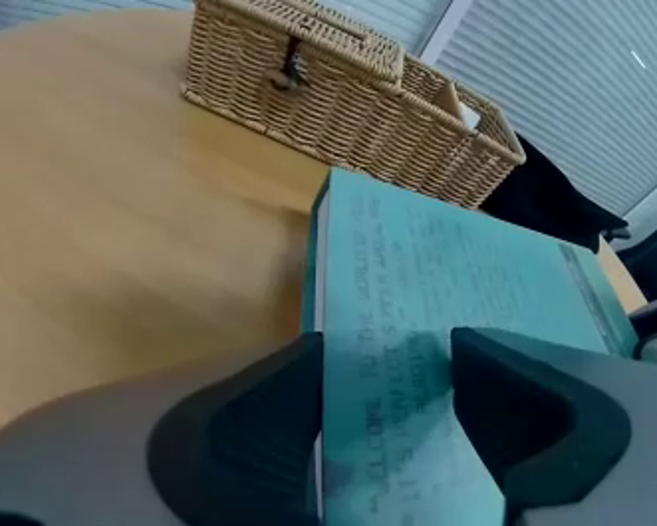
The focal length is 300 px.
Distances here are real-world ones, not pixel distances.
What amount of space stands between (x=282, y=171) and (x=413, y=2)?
439mm

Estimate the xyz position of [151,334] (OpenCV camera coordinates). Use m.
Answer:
(-0.085, 0.037, 0.143)

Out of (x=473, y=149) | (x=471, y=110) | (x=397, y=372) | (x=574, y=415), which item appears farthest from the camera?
(x=471, y=110)

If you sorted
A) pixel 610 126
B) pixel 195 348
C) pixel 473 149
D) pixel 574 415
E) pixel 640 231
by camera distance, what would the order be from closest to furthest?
pixel 574 415 → pixel 195 348 → pixel 473 149 → pixel 610 126 → pixel 640 231

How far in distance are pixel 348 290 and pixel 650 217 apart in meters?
1.527

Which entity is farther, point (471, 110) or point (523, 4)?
point (523, 4)

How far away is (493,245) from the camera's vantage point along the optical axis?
13.2 centimetres

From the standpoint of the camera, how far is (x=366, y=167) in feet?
0.806

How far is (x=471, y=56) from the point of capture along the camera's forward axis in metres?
0.445

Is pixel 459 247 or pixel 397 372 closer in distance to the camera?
pixel 397 372

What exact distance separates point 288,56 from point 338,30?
60mm

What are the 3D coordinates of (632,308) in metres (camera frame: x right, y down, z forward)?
(0.437, 0.097, 0.319)

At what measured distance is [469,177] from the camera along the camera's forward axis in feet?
0.760

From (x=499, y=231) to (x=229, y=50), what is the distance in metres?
0.222

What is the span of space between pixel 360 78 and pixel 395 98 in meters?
0.030

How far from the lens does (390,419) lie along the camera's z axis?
9.4 centimetres

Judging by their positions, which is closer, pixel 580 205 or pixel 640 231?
pixel 580 205

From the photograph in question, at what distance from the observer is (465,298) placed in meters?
0.117

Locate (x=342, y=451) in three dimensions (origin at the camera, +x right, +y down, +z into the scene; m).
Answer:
(0.002, 0.056, 0.087)

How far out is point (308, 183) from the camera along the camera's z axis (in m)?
0.230

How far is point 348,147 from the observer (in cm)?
23.4

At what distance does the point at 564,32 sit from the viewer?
366 millimetres

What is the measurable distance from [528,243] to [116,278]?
218 mm
